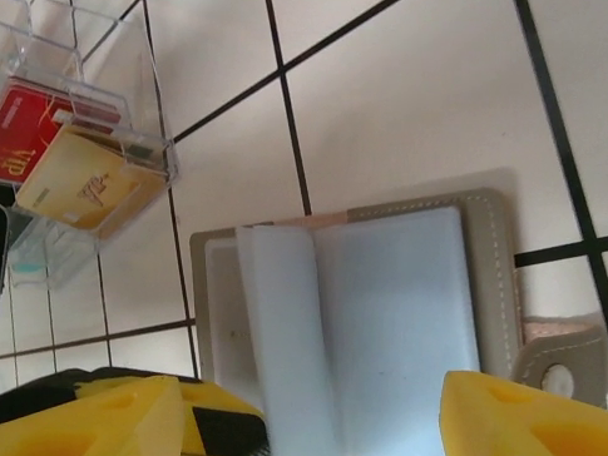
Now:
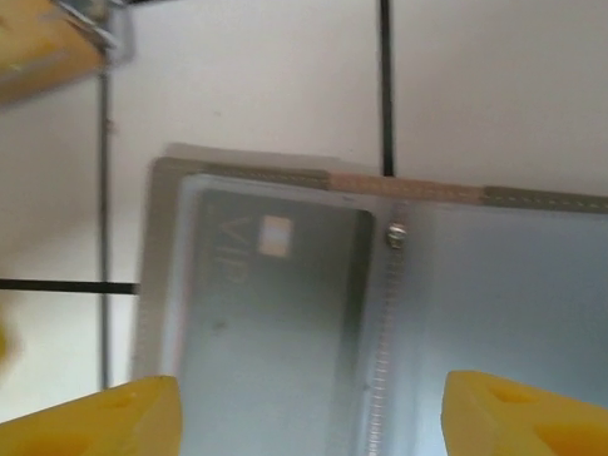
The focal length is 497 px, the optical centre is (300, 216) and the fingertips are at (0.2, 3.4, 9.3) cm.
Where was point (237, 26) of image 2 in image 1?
[224, 139]
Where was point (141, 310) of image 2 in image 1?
[199, 332]
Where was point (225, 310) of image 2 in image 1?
[233, 322]
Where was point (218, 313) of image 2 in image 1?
[230, 326]
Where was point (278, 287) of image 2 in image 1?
[255, 302]
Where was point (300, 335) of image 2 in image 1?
[271, 331]
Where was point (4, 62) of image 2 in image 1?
[118, 197]
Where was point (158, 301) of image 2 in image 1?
[206, 325]
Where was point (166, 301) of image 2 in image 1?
[209, 324]
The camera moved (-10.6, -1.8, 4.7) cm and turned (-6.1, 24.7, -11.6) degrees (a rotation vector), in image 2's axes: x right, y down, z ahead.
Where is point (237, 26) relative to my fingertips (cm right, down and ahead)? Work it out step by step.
Same point in image 1: (224, 139)
Lens distortion: small
With the camera's turn undone = (224, 139) rotated by (6.1, -24.7, 11.6) degrees = (-3, 23)
Parallax in x = -3 − 237 = -240 px
Pixels from centre = -3 − 300 = -303 px
Depth = (focal length × move right − pixels from centre × move ahead) / parallax = (497 × (-10.6) − (-303) × 4.7) / (-240) = (-5268.2 − (-1424.1)) / (-240) = -3844.1 / (-240) = 16.0 cm
Right of the camera = (x − centre x) × depth / focal length = (237 − 300) × 16.0 / 497 = -2.0 cm
Down from the camera = (y − centre y) × depth / focal length = (26 − 216) × 16.0 / 497 = -6.1 cm
Offset = (right, down, depth) − fingertips = (-2.0, -6.1, 16.0) − (0.2, 3.4, 9.3) = (-2.2, -9.5, 6.7) cm
Would the fingertips close on that exact spot? no
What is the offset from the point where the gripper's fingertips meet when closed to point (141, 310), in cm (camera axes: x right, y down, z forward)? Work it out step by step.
Same point in image 1: (199, 332)
Lens distortion: small
With the camera's turn undone = (199, 332) rotated by (6.1, -24.7, 11.6) degrees = (-80, 244)
Parallax in x = -80 − 141 = -221 px
Pixels from centre = -80 − 300 = -380 px
Depth = (focal length × move right − pixels from centre × move ahead) / parallax = (497 × (-10.6) − (-380) × 4.7) / (-221) = (-5268.2 − (-1786)) / (-221) = -3482.2 / (-221) = 15.8 cm
Right of the camera = (x − centre x) × depth / focal length = (141 − 300) × 15.8 / 497 = -5.1 cm
Down from the camera = (y − centre y) × depth / focal length = (310 − 216) × 15.8 / 497 = 3.0 cm
Offset = (right, down, depth) − fingertips = (-5.1, 3.0, 15.8) − (0.2, 3.4, 9.3) = (-5.3, -0.4, 6.5) cm
Would the fingertips close on that exact spot? no
